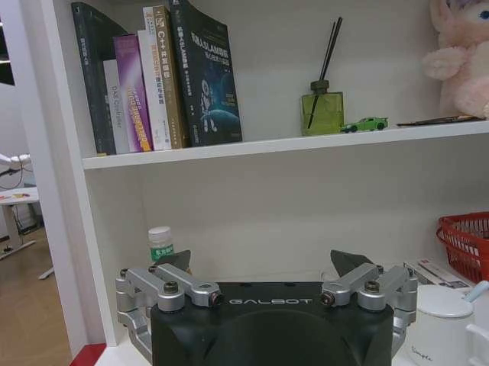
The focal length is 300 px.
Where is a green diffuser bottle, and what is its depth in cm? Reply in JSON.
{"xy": [323, 112], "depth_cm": 66.4}
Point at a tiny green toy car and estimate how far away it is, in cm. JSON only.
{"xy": [370, 123], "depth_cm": 47.6}
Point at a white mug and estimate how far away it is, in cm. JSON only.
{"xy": [444, 332], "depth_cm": 40.4}
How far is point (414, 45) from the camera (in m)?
0.67
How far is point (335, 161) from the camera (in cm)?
71.6
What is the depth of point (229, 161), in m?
0.64
